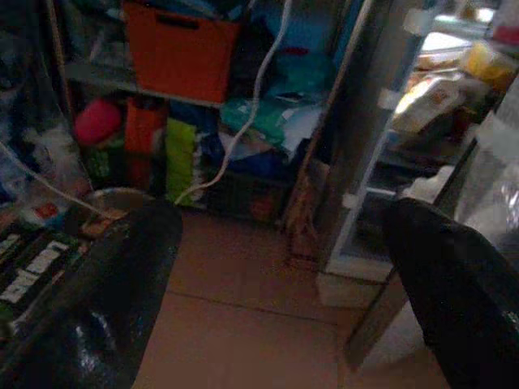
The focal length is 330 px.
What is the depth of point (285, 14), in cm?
64.8
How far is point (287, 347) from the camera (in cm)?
86.5
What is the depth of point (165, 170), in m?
1.048
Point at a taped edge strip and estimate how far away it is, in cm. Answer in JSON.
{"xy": [388, 97], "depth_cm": 65.8}
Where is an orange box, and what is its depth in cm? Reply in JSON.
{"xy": [168, 65], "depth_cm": 81.2}
